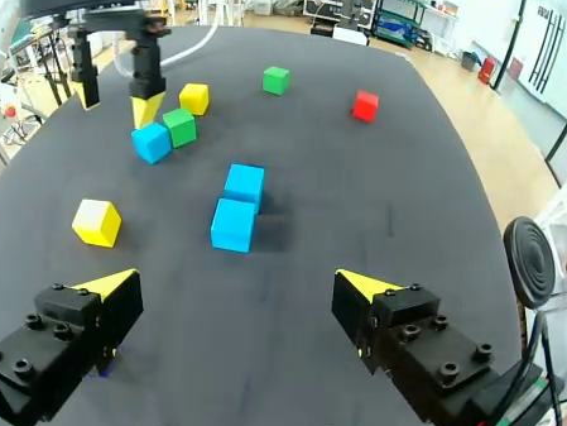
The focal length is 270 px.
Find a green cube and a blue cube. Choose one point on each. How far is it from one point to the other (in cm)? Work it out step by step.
Green cube: pixel (181, 123), depth ~ 27.9 cm
Blue cube: pixel (234, 218), depth ~ 20.1 cm
Difference in the image plane ~ 10.9 cm
Depth difference = 27.9 - 20.1 = 7.8 cm
Total distance = sqrt(difference in the image plane**2 + depth difference**2) = sqrt(10.9**2 + 7.8**2) = 13.4 cm
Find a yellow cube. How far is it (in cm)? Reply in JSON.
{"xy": [96, 221], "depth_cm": 19.1}
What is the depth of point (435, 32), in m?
3.11
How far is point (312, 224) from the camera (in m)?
0.23
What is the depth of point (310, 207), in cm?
24.5
